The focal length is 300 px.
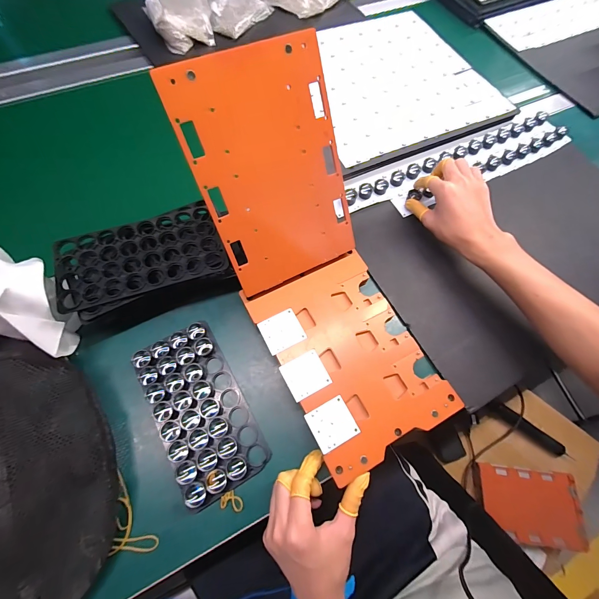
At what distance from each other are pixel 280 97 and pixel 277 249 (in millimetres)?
155

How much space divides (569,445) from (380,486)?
74.3 cm

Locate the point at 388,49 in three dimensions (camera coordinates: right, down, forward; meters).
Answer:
(0.187, -0.524, 0.636)

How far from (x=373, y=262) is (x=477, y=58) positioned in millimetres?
677

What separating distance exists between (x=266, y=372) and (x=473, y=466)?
0.782 meters

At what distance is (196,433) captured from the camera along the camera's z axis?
0.338 m

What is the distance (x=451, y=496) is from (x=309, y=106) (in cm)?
78.7

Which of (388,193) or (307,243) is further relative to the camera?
(388,193)

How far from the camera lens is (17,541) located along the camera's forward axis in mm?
286

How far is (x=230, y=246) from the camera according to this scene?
341mm

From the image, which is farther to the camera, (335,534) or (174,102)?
(335,534)

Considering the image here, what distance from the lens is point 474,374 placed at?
397 millimetres

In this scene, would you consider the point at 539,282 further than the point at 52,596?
Yes

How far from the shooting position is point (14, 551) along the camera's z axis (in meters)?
0.284

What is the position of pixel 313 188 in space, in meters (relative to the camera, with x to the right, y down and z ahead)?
(0.016, -0.128, 0.351)

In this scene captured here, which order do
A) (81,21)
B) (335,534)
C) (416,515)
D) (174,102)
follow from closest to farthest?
(174,102) → (335,534) → (416,515) → (81,21)

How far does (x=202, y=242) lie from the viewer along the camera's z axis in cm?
38.4

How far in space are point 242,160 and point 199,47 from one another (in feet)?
1.675

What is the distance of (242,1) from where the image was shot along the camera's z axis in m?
0.652

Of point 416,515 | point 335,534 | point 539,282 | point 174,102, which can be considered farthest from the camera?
point 416,515

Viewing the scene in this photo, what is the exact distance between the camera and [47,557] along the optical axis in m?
0.291

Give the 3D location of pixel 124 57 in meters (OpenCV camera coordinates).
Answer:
(-0.357, -0.493, 0.618)

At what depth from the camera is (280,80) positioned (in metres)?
0.296
